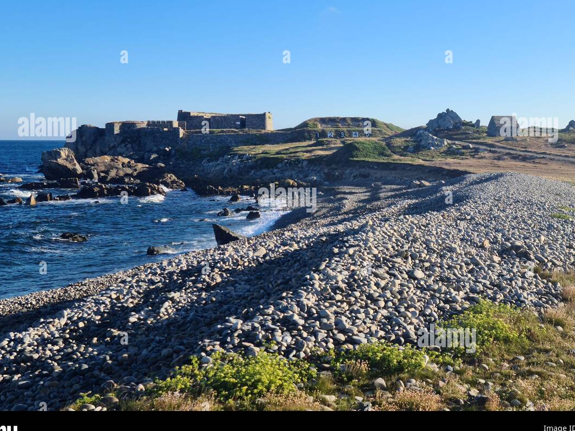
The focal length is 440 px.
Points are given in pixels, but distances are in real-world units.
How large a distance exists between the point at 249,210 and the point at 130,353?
37.4m

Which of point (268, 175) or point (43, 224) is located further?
point (268, 175)

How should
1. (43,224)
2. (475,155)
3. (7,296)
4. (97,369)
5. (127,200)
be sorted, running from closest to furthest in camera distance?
(97,369) < (7,296) < (43,224) < (127,200) < (475,155)

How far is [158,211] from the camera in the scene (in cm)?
5142

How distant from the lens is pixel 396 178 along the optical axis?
5714 cm

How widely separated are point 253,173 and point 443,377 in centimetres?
6382

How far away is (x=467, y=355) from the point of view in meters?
10.4

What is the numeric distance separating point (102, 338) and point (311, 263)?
23.4 feet

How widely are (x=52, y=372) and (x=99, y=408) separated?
4.51 meters

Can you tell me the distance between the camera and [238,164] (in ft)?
250

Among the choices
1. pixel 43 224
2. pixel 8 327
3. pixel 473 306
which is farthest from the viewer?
pixel 43 224

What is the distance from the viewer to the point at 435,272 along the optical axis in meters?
14.8

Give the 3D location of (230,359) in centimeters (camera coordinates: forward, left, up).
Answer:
(924, 121, -306)

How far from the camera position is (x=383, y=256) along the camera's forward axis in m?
15.5

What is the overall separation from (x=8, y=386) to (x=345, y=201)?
35704mm

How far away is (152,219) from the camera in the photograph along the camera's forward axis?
155 ft

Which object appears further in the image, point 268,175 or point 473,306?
point 268,175

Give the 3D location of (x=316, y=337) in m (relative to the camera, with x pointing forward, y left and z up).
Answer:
(10.28, -0.68, -2.88)

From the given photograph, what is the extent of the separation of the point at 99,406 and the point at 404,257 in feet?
36.7

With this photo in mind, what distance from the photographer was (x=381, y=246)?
16420mm

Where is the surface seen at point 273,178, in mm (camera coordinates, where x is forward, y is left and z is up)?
(67242, 2146, 5640)

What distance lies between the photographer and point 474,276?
1508cm
